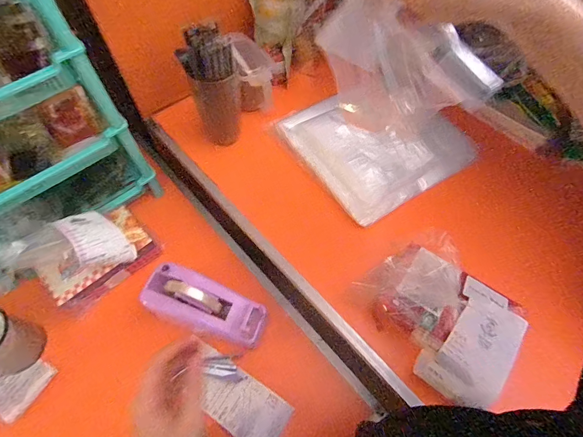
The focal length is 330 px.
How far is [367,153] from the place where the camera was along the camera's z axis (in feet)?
1.956

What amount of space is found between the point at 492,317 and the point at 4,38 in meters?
0.737

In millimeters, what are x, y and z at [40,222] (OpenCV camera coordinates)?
(-424, 6, 554)

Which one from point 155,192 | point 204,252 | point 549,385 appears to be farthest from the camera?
point 204,252

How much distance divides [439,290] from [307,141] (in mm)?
354

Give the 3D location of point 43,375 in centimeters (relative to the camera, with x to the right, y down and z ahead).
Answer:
(-39.8, 25.3, 52.7)

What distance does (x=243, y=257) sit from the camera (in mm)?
638

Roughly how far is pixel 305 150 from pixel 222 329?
0.354 metres

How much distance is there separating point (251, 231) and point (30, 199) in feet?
1.198

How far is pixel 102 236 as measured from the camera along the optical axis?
1.719 ft

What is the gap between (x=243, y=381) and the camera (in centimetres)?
52.4

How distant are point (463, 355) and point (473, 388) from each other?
3.9 centimetres

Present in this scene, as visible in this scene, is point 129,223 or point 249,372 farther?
point 129,223

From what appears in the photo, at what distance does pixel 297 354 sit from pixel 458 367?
249mm

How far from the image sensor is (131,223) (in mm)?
611

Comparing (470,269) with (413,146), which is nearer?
(470,269)

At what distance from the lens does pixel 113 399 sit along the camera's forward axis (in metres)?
0.569

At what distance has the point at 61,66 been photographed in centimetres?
42.1

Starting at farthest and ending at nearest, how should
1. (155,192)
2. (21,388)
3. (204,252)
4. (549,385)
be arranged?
(204,252) → (155,192) → (21,388) → (549,385)

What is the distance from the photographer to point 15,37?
0.435m

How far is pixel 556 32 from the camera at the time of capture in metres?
0.234

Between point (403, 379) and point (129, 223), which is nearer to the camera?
point (403, 379)

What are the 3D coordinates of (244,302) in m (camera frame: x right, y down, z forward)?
(-0.076, 0.138, 0.537)
